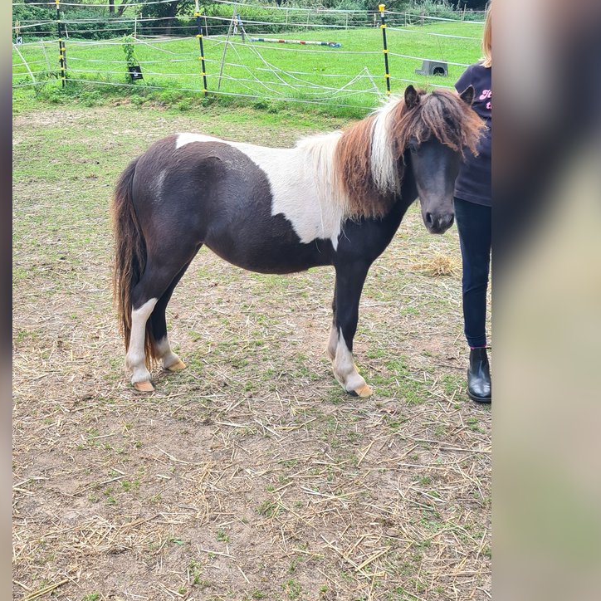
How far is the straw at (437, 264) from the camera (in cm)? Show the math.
Endpoints: (413, 267), (456, 266)
Physical span ≈ 29.7 cm
Apparent span = √((456 − 413)² + (267 − 266)²) = 43 px
Focal length ≈ 670 px
Depth = focal length × physical span / apparent span = 670 × 29.7 / 43 = 462.8 cm
